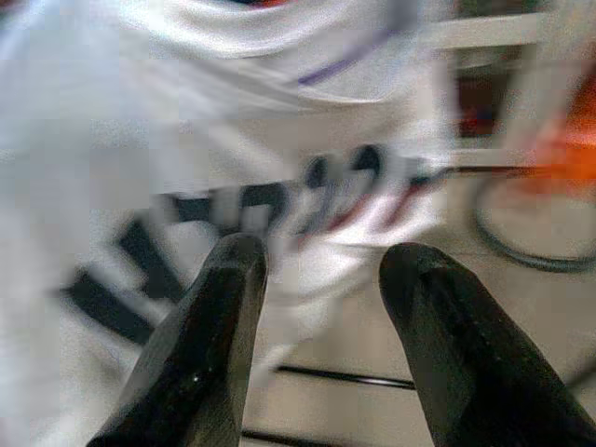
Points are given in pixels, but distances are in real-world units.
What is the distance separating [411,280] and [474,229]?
94.8 centimetres

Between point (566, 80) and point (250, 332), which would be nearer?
point (250, 332)

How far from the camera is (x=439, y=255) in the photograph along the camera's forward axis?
85 mm

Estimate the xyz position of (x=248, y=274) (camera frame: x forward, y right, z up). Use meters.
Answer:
(0.076, -0.010, -0.011)

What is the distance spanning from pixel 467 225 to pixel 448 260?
952 millimetres

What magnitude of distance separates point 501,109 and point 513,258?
0.379 meters

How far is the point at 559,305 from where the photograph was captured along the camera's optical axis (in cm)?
79.7

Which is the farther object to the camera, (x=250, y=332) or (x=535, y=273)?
(x=535, y=273)

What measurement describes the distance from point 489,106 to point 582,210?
1.130ft

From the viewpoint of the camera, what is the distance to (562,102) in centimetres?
91.8

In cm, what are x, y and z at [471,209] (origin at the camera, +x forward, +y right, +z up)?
(95.8, 44.5, 2.5)

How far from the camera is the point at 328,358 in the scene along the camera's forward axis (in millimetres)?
788

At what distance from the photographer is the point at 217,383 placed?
5.8 centimetres

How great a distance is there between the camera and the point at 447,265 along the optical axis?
0.077 metres

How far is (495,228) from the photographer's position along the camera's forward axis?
926 millimetres

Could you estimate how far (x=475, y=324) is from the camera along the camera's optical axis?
62 millimetres

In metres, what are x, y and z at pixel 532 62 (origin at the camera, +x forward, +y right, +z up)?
(0.861, 0.541, 0.362)

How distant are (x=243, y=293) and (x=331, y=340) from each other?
0.783 metres

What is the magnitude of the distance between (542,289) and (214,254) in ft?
3.068

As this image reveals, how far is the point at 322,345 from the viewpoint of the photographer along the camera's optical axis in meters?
0.806
